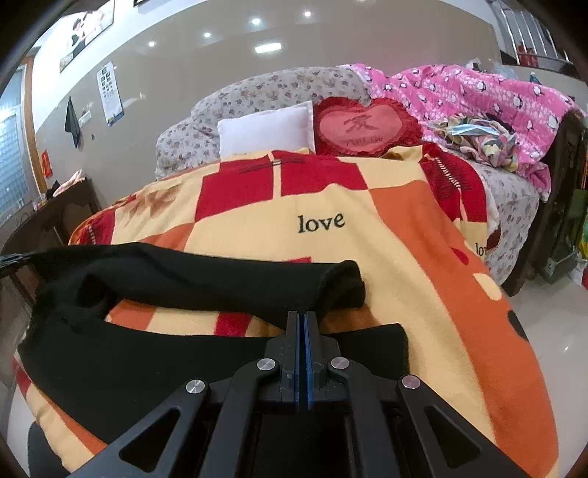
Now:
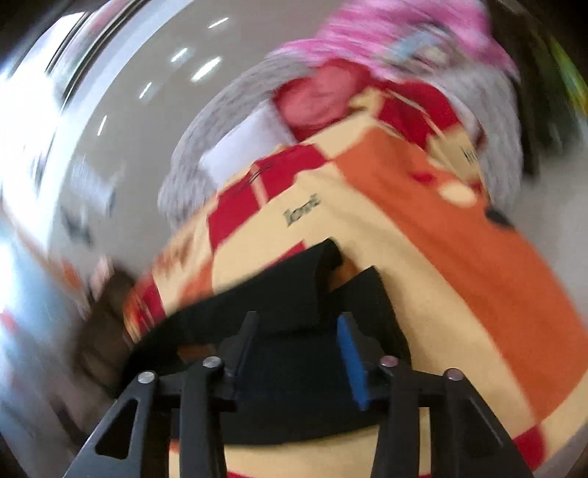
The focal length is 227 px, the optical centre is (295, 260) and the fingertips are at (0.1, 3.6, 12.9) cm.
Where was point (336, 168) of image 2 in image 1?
[375, 200]
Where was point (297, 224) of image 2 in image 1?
[311, 235]
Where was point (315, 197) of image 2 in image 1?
[341, 218]
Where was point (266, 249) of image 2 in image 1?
[263, 243]
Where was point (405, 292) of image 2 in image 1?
[424, 362]
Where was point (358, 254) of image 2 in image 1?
[376, 302]
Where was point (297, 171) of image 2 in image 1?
[328, 182]
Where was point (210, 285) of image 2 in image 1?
[181, 248]
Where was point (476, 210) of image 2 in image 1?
[501, 307]
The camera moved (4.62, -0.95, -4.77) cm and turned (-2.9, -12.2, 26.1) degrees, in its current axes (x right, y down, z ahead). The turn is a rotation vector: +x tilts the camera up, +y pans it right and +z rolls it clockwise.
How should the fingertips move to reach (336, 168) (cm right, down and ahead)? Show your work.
Same point in image 1: (375, 200)
Lens distortion: small
Corrected for the turn = (375, 200) rotated by (2.9, 12.2, -26.1) degrees = (392, 138)
Shift in x = 392 − 336 = 56 px
Pixels from centre = 392 − 295 = 97 px
Depth = (focal length × move right − pixels from centre × move ahead) ÷ shift = (227 × 4.62 − 97 × (-4.77)) ÷ 56 = (1048.74 − (-462.69)) ÷ 56 = 1511.43 ÷ 56 = 27.0 cm
Right of the camera ≈ 5.3 cm
Down from the camera ≈ -11.8 cm
Offset = (right, down, depth) − fingertips = (5.3, -11.8, 27.0) − (0.1, 3.6, 12.9) = (5.2, -15.4, 14.1) cm
Between the fingers? no
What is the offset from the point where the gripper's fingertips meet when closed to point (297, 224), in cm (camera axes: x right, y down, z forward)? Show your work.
Same point in image 1: (311, 235)
Lens distortion: small
Corrected for the turn = (311, 235) rotated by (2.9, 12.2, -26.1) degrees = (344, 207)
Shift in x = 344 − 297 = 47 px
Pixels from centre = 344 − 295 = 49 px
Depth = (focal length × move right − pixels from centre × move ahead) ÷ shift = (227 × 4.62 − 49 × (-4.77)) ÷ 47 = (1048.74 − (-233.73)) ÷ 47 = 1282.47 ÷ 47 = 27.3 cm
Right of the camera = (x − centre x) × depth ÷ focal length = (297 − 295) × 27.3 ÷ 227 = 0.2 cm
Down from the camera = (y − centre y) × depth ÷ focal length = (224 − 260) × 27.3 ÷ 227 = -4.3 cm
Offset = (right, down, depth) − fingertips = (0.2, -4.3, 27.3) − (0.1, 3.6, 12.9) = (0.1, -7.9, 14.4) cm
Between the fingers? no
